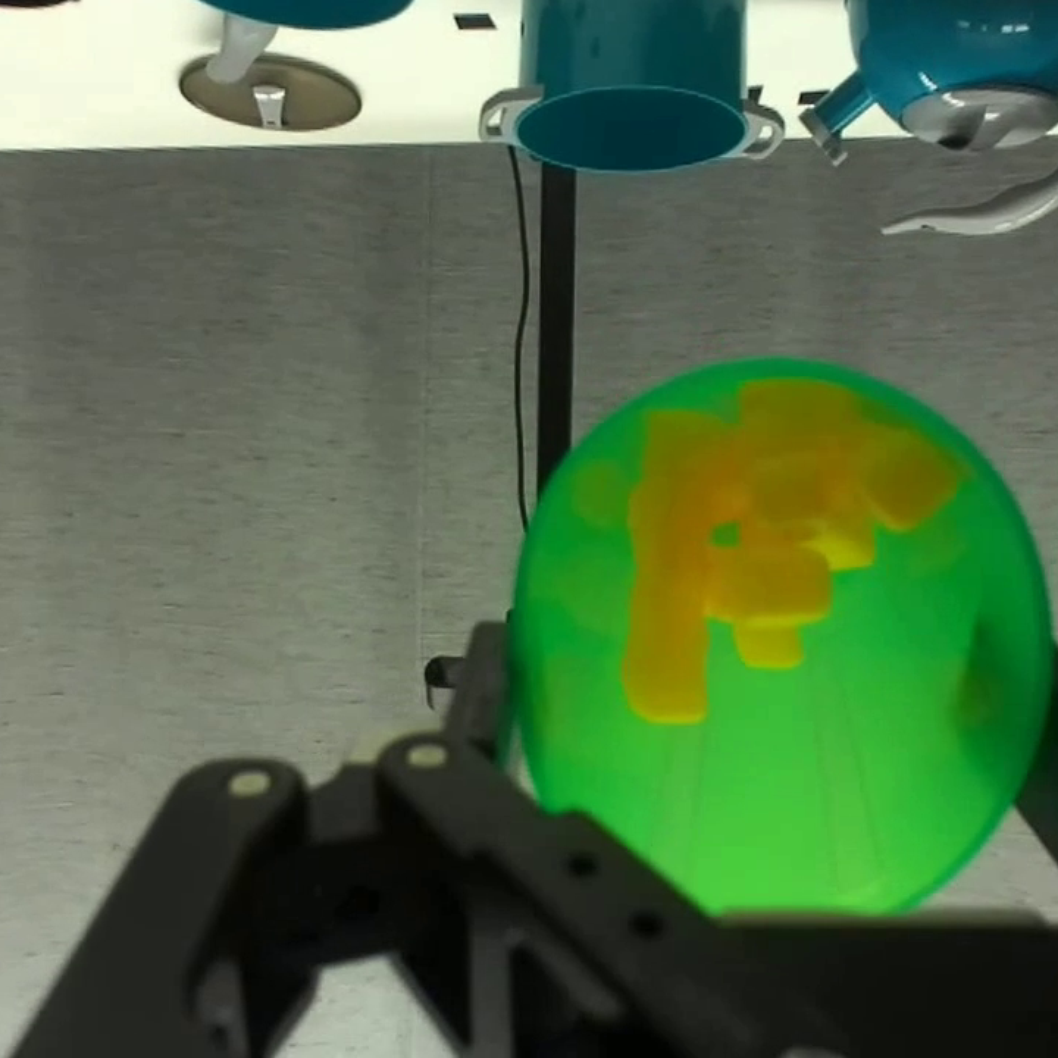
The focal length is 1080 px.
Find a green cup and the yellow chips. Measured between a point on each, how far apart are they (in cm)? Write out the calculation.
Green cup: pixel (841, 795), depth ≈ 15.2 cm
Yellow chips: pixel (673, 616), depth ≈ 15.5 cm
Gap across the image ≈ 3.4 cm
Depth gap = 15.5 − 15.2 = 0.3 cm
Straight-line distance = √(gap across the image² + depth gap²) = √(3.4² + 0.3²) = 3.4 cm
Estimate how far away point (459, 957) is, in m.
0.11
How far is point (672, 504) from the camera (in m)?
0.15
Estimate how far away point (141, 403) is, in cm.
107.8
